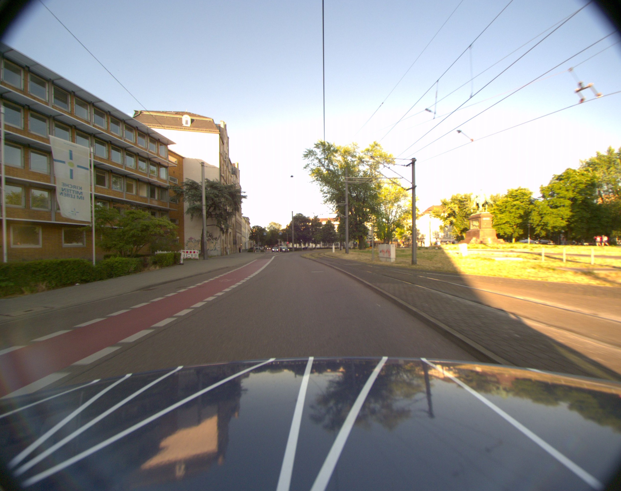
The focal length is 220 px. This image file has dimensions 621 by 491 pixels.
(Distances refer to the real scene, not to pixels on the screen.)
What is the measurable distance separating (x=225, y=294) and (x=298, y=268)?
8253 mm

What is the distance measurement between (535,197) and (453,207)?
1817 centimetres

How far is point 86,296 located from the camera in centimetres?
813

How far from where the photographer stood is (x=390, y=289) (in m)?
7.43

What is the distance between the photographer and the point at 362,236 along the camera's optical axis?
44006 millimetres

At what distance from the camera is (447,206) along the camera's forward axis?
2904 inches

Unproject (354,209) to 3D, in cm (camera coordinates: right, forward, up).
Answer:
(795, 4014, 714)

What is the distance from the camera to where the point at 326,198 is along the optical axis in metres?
50.7

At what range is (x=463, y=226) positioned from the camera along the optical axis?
67.5 meters

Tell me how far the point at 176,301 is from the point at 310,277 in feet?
20.0

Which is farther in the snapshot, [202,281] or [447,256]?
[447,256]

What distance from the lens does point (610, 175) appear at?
39.7 m

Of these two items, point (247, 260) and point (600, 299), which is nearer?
point (600, 299)

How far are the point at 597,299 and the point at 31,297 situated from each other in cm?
1787

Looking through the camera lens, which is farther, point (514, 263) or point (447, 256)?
point (447, 256)

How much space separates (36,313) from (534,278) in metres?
17.5

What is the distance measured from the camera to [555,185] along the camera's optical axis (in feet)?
138

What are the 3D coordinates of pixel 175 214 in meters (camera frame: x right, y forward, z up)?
(-20.52, 32.80, 4.95)

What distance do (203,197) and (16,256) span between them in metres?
14.7

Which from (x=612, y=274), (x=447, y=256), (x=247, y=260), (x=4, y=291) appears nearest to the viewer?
(x=4, y=291)

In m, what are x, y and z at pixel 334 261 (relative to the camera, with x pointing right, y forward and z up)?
(2.25, 21.34, -1.36)

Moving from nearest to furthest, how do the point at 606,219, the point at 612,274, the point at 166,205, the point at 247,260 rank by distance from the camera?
1. the point at 612,274
2. the point at 247,260
3. the point at 166,205
4. the point at 606,219

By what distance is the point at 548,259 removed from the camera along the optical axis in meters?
15.6
